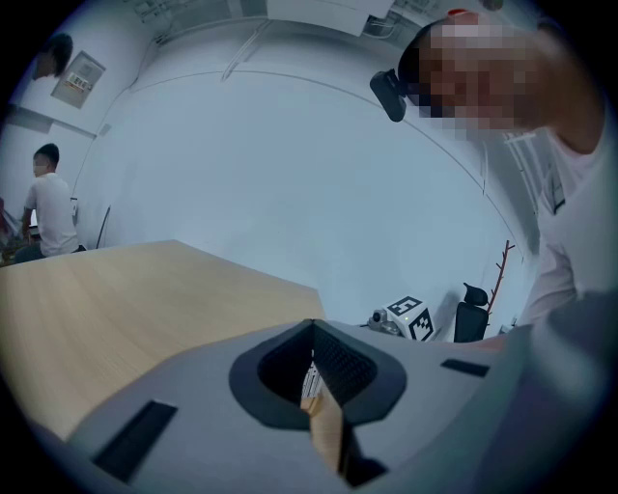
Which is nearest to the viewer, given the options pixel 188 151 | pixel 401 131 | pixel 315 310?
pixel 315 310

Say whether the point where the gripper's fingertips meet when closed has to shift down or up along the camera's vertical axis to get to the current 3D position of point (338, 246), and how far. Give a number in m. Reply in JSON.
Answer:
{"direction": "up", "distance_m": 0.061}

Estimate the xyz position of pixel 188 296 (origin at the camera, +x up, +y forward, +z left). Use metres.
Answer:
(-0.156, 0.372, 0.385)

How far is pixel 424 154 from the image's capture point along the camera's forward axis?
802mm

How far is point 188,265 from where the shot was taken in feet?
1.80

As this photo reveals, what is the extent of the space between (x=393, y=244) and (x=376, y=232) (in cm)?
15.7

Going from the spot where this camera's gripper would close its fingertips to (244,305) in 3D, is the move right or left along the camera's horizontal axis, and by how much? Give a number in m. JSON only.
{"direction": "left", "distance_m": 0.236}

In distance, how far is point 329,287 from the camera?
884mm

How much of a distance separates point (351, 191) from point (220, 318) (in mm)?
862

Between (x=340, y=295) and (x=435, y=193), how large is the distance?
1033 mm

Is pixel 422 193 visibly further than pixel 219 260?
Yes

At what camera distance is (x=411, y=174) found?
0.82 m

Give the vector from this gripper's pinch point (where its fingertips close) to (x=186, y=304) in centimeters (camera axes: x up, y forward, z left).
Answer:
(-11.3, 22.7, 36.9)

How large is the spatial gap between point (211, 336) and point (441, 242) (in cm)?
143.4

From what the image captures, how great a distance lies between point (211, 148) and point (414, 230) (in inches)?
56.28

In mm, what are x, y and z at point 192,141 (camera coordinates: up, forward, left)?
(703, 673, 771)

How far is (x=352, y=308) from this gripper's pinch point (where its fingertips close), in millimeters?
929

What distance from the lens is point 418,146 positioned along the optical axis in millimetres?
789

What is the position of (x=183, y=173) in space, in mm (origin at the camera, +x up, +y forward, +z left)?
(482, 702, 811)

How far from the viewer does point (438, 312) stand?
101.0cm

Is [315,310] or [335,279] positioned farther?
[335,279]

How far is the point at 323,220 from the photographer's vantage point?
820 mm

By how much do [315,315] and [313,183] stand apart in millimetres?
678

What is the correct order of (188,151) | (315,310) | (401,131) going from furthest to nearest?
1. (401,131)
2. (188,151)
3. (315,310)

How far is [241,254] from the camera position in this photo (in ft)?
2.66

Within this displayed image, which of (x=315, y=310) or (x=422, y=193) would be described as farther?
(x=422, y=193)

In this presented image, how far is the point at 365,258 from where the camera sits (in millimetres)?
873
